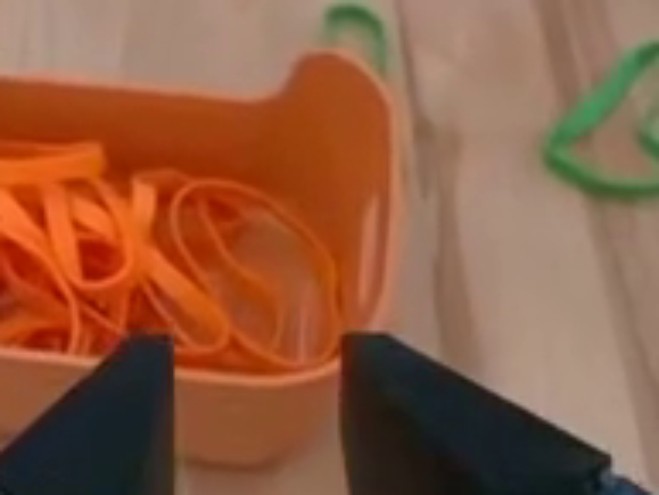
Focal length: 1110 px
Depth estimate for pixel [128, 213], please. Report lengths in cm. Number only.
27.9
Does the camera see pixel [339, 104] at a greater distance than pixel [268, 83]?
no
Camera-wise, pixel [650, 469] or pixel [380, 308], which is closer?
pixel [380, 308]
